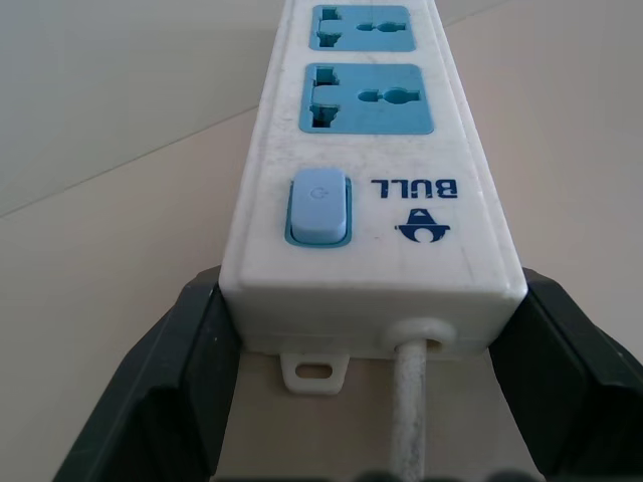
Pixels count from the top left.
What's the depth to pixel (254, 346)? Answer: Close to 3.4in.
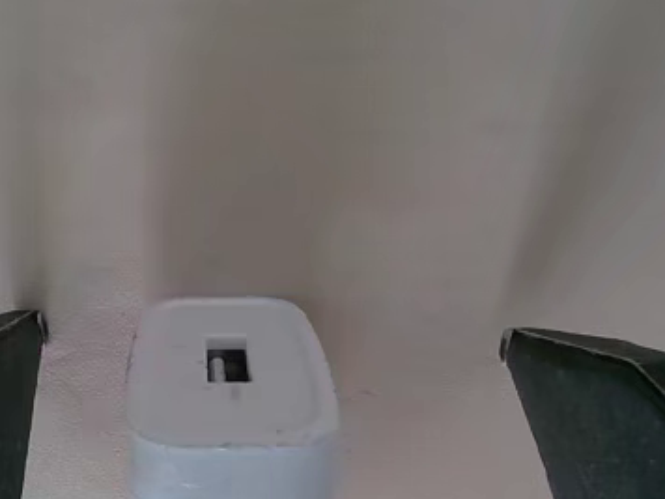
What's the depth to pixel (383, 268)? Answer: Close to 4.2in.
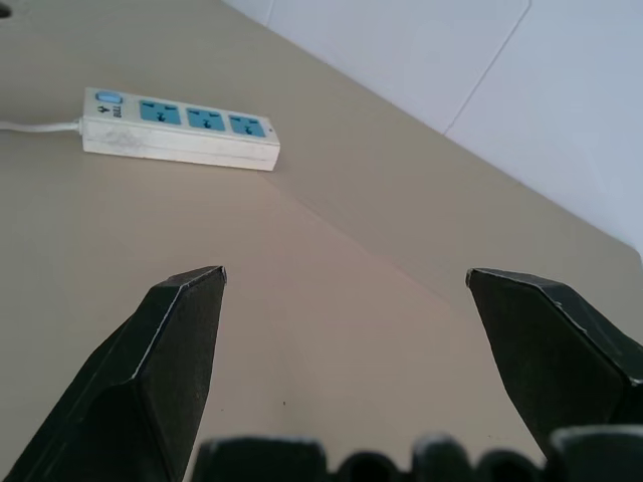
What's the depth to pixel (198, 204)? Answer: Close to 13.8in.
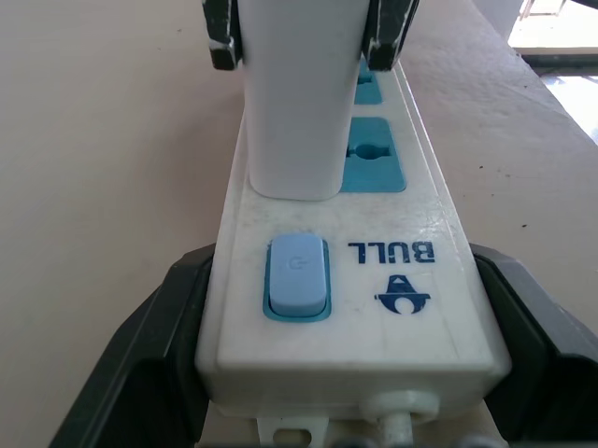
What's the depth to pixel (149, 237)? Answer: Close to 4.8in.
